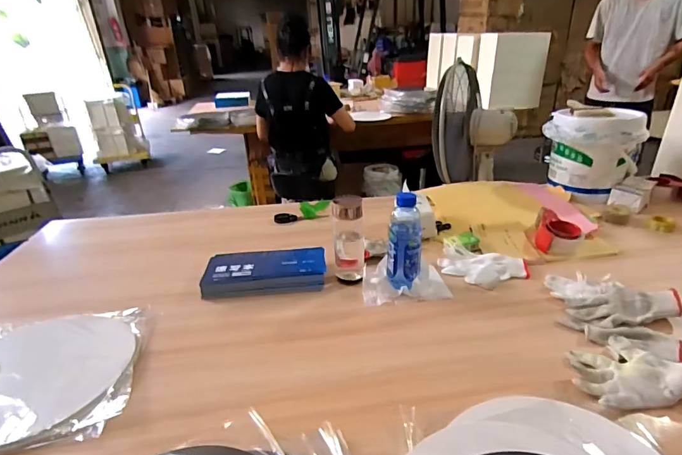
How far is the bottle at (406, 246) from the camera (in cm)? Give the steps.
Edge pixels: (404, 191), (402, 289)
Physical size ≈ 20.2 cm
Size in pixels = √((404 − 402)² + (289 − 191)²) = 98 px
Focal length ≈ 410 px
Depth = focal length × physical size ÷ size in pixels = 410 × 20.2 ÷ 98 = 84.5 cm
